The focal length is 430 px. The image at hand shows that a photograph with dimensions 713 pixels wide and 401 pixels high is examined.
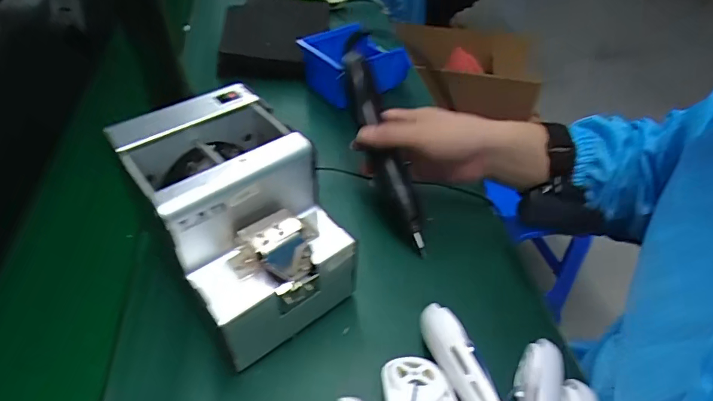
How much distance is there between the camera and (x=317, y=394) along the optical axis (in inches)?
14.47

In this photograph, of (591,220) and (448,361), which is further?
(591,220)

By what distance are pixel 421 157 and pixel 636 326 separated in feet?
0.744

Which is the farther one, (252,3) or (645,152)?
(252,3)

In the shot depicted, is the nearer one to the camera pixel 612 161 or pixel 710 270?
pixel 710 270

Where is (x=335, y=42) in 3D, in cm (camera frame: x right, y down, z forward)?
(-2.9, -21.3, 58.7)

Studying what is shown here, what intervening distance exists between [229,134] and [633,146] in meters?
0.359

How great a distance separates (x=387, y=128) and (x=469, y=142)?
7.9 centimetres

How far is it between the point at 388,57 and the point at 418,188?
0.701ft

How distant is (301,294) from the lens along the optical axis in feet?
1.132

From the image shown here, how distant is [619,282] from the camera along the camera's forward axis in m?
0.878

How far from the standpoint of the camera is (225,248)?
0.340 m

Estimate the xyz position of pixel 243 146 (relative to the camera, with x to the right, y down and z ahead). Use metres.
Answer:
(-0.105, -0.050, 0.405)

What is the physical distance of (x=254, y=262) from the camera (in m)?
0.326

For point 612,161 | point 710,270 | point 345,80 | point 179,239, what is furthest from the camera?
point 345,80

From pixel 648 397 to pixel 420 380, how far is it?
14.4 centimetres

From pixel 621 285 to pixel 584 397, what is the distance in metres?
0.672

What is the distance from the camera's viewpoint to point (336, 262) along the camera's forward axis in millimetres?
356

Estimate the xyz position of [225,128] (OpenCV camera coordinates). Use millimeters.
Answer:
(-116, -63, 385)

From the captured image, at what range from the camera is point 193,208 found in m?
0.297

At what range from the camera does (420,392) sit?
31.5 centimetres

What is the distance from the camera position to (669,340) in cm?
24.5

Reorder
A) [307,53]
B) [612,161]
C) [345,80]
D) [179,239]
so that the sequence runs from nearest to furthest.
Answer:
[179,239], [612,161], [345,80], [307,53]
